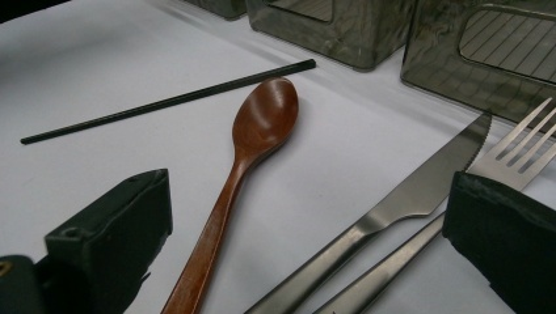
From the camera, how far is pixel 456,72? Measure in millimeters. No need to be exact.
178 mm
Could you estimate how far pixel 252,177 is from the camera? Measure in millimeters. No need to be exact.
171 mm
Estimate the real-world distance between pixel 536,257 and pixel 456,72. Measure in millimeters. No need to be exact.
150 mm
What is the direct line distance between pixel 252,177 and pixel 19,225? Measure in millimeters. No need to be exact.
146 mm
